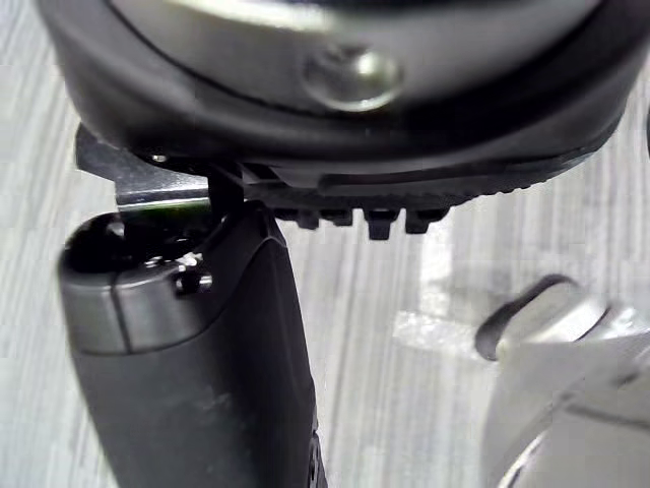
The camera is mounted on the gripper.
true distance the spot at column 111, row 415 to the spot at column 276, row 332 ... 1.3 inches
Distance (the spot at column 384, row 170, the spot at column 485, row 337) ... 20.8 inches
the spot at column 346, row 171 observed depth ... 2.4 inches
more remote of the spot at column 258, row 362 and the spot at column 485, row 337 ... The spot at column 485, row 337
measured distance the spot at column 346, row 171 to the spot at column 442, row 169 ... 0.8 inches
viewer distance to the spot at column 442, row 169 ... 2.4 inches
